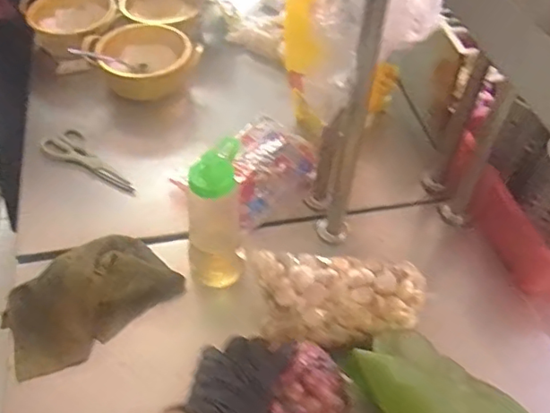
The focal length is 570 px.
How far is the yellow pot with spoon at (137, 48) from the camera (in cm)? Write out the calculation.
Opposite edges: (91, 48), (203, 48)
Physical size parallel to the image plane: about 21.7 cm
Size in pixels = 203 - 91 = 112 px
Depth = focal length * physical size / size in pixels = 570 * 21.7 / 112 = 110.4 cm
